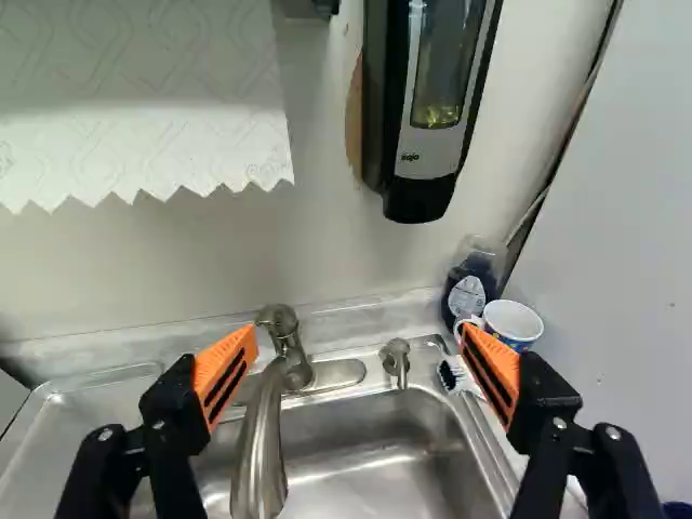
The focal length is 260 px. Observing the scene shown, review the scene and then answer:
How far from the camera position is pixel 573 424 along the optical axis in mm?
105

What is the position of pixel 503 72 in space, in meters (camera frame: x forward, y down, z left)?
(0.325, -0.255, -0.188)

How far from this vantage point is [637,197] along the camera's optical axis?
27.6 cm

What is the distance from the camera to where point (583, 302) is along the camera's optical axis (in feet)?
1.145

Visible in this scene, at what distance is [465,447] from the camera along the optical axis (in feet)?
1.361

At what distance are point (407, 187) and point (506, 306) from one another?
0.294 meters

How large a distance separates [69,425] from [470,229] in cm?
79.2

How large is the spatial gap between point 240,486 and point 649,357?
0.440 metres

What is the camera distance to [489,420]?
1.412ft

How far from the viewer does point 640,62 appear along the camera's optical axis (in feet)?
0.834

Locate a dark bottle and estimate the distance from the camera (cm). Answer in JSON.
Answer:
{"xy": [470, 287], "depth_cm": 45.7}

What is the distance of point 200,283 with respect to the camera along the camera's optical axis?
445mm

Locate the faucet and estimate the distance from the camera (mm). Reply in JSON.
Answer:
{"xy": [260, 437], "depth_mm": 241}

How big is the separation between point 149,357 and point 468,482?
1.999 feet

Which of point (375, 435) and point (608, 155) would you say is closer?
point (608, 155)

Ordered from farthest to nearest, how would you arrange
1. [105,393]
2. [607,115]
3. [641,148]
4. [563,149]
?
[105,393]
[563,149]
[607,115]
[641,148]

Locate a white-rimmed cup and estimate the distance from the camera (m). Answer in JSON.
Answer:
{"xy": [514, 321], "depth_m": 0.424}

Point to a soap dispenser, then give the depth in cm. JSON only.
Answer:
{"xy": [437, 107], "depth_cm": 25.8}

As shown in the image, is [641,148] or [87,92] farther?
[641,148]

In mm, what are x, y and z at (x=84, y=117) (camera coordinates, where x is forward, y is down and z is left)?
(137, -86, 151)

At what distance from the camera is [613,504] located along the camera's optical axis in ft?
0.260
